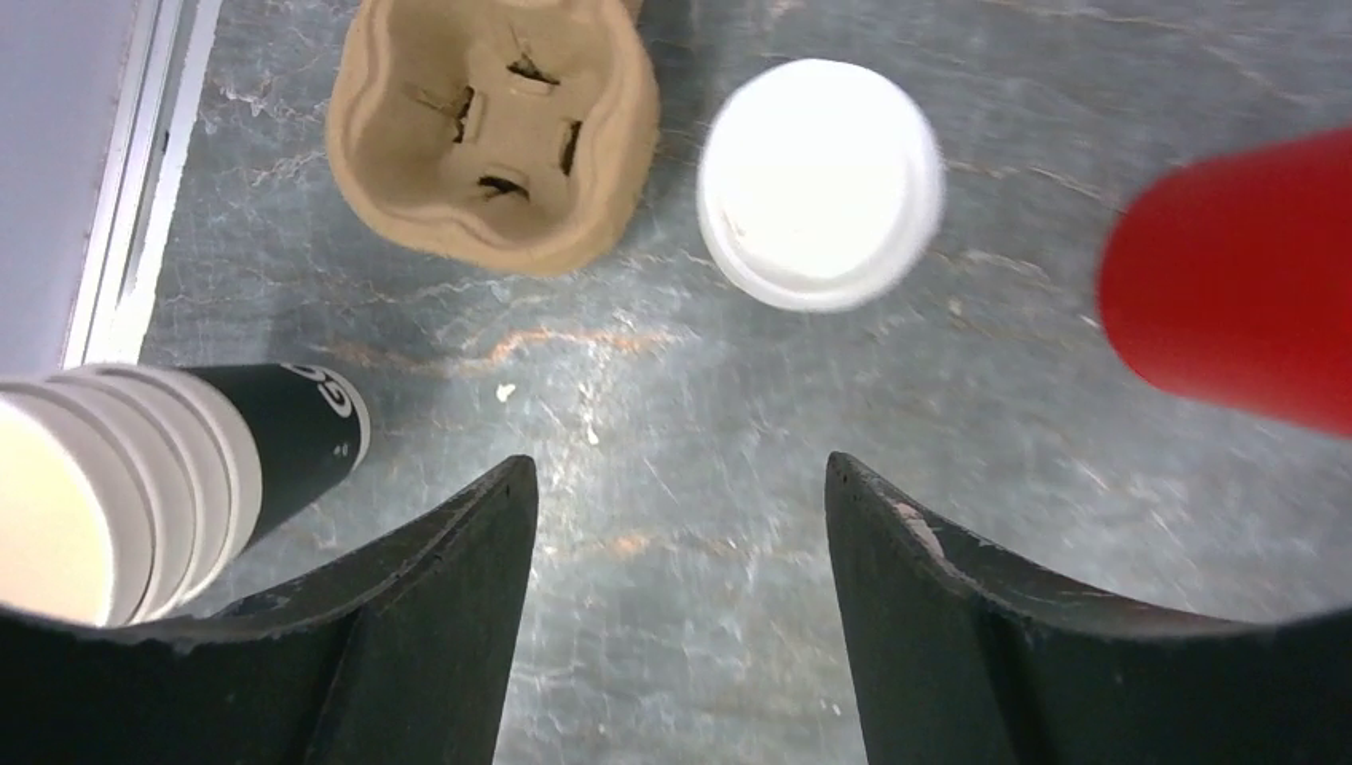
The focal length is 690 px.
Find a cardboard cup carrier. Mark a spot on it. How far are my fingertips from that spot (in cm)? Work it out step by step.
Where the fingertips would meet: pixel (677, 471), depth ≈ 14.9 cm
Cardboard cup carrier: pixel (495, 129), depth ≈ 27.9 cm
Forward = object depth − fingertip depth = 27.9 − 14.9 = 13.0 cm
Right of the fingertips ≈ -7.6 cm
Down from the fingertips ≈ -12.2 cm
Total distance = √(forward² + right² + down²) = √(13.0² + (-7.6)² + (-12.2)²) = 19.4 cm
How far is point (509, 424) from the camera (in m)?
0.337
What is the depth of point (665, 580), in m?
0.343
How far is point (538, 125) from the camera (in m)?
0.277
